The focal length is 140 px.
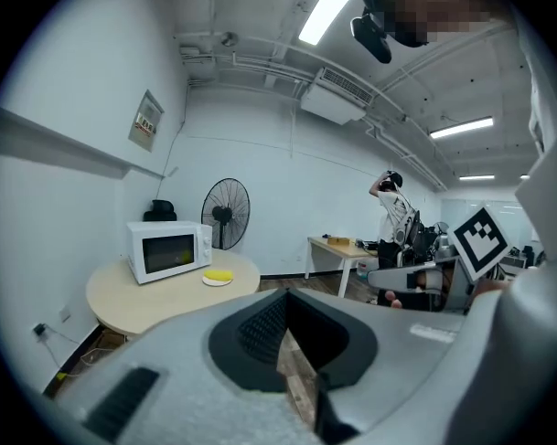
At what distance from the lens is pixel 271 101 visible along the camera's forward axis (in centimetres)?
189.6

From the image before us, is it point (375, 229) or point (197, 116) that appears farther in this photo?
point (375, 229)

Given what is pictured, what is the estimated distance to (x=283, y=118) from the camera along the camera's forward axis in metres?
1.993

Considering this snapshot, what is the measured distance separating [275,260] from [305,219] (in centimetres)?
83.7

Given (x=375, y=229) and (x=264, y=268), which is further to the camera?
(x=375, y=229)

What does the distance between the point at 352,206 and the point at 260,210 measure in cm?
180.1

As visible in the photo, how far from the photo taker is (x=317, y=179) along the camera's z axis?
2.259 m

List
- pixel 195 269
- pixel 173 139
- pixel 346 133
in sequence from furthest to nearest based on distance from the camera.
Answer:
pixel 346 133 → pixel 173 139 → pixel 195 269

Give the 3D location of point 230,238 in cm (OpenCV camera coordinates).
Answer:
(-56.8, 19.2, 156.8)

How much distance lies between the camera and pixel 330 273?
251.1 cm

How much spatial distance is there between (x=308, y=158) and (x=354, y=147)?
46.10 inches

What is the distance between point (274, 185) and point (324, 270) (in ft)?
5.872

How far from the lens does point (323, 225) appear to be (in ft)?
7.788

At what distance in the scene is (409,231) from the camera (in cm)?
111.7

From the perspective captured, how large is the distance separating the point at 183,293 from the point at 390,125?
3.740 metres

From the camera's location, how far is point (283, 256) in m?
2.243

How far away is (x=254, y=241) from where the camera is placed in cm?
208.1

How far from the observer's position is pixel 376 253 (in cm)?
146.6

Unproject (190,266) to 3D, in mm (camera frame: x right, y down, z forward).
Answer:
(-498, 247, 694)

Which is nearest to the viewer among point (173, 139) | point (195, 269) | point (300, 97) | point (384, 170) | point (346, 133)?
point (195, 269)

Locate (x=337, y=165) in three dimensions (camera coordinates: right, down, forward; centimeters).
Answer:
(108.1, -106.1, 233.8)

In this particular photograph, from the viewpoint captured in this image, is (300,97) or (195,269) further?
(300,97)

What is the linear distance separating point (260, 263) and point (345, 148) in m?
2.663
